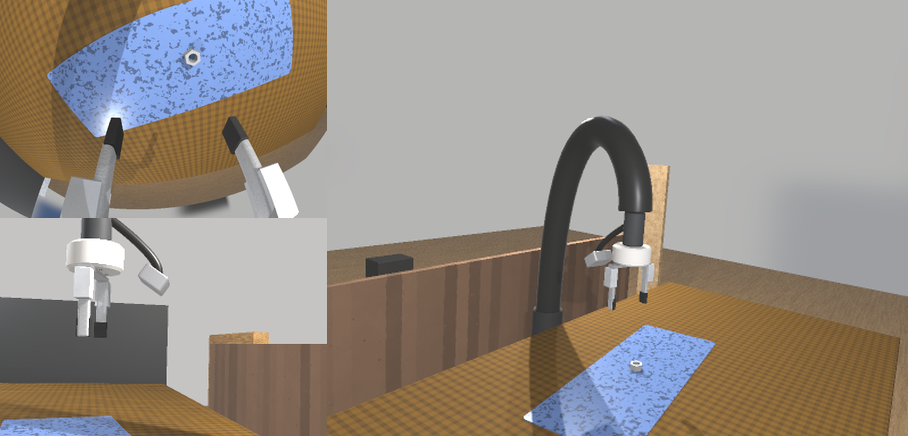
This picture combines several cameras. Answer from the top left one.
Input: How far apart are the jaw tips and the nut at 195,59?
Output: 168 mm
